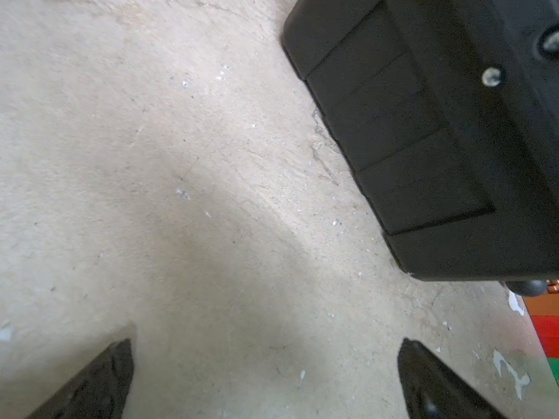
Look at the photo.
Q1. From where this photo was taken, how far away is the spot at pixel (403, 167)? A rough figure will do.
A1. 0.16 m

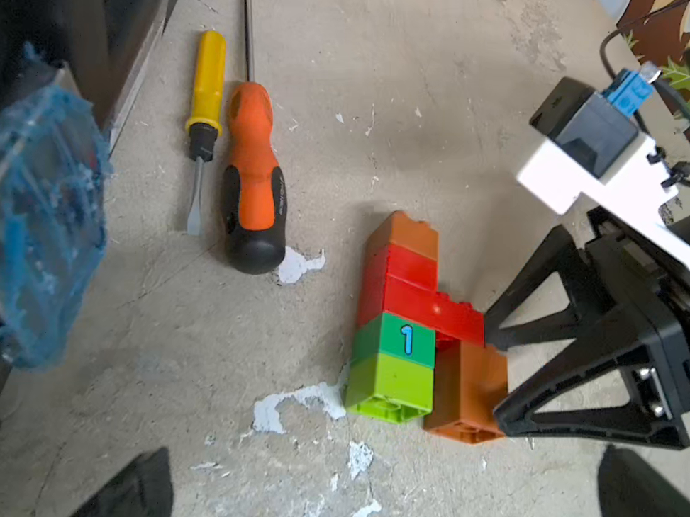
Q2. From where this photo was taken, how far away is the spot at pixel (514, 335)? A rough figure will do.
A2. 0.27 m

